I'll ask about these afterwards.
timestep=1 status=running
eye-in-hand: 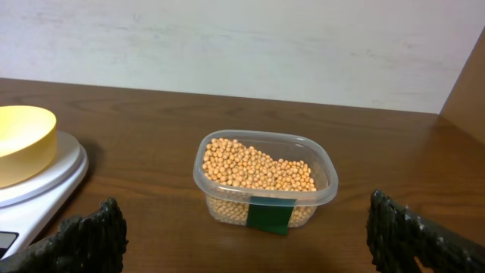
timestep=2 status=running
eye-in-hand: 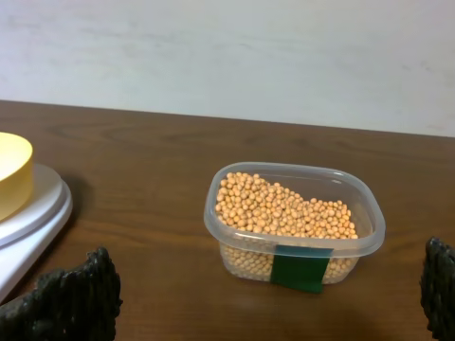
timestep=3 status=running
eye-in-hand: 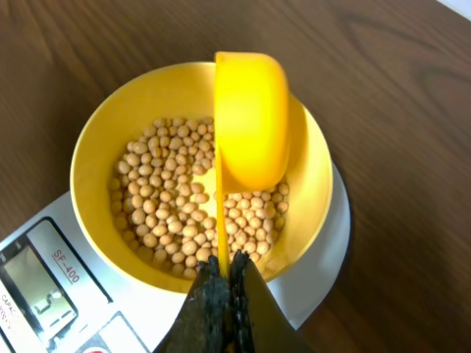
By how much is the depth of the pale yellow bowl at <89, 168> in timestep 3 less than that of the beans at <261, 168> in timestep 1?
13.4 centimetres
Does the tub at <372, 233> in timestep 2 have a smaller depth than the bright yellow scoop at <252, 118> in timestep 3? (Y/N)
N
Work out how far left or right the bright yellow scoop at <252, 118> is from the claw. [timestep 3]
right: 1.3 centimetres
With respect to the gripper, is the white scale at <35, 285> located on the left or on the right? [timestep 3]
left
